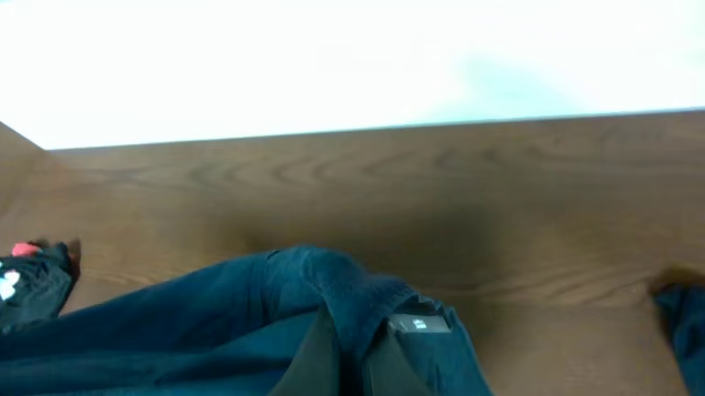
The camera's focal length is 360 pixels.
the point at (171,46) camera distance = 62.6 centimetres.
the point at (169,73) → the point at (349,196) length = 41.9 centimetres.
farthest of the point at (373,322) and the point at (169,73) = The point at (169,73).
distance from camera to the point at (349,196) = 69.6 centimetres.
